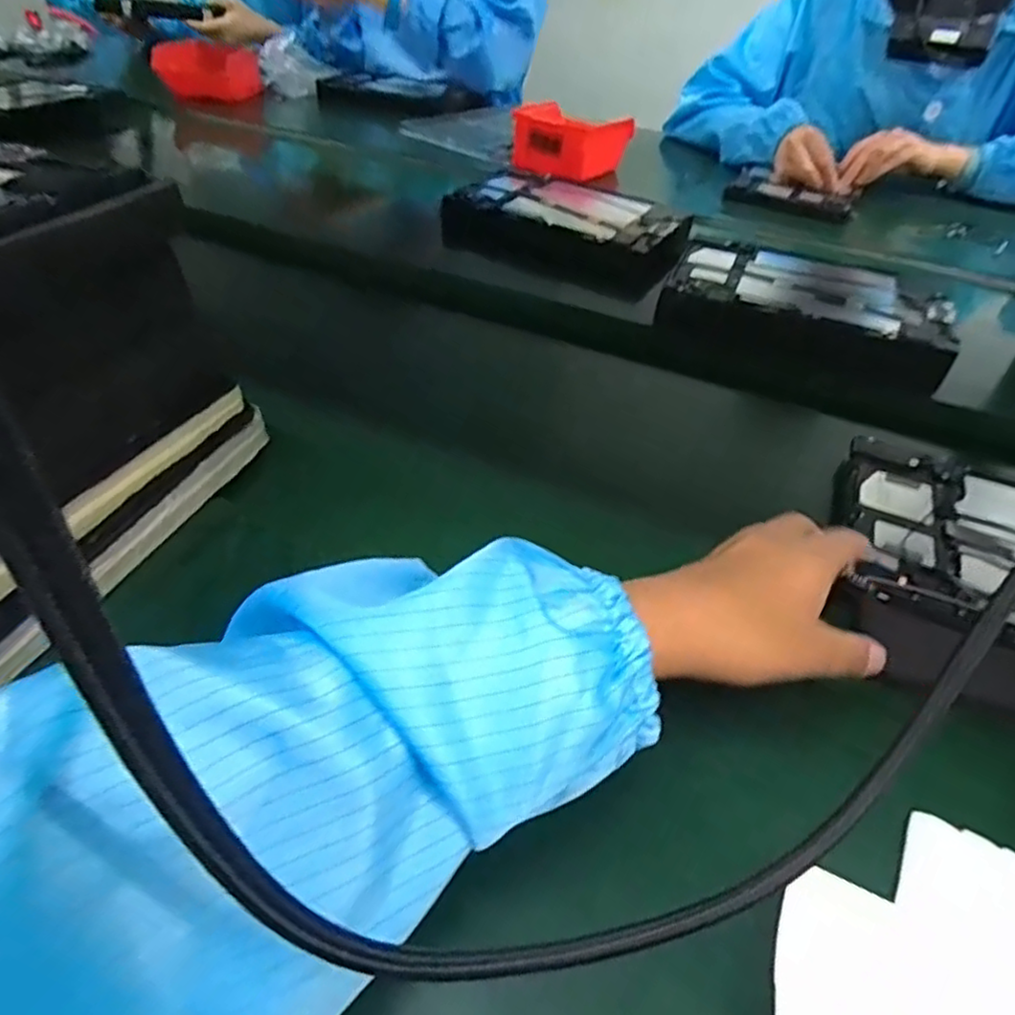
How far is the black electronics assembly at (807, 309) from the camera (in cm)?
60.0
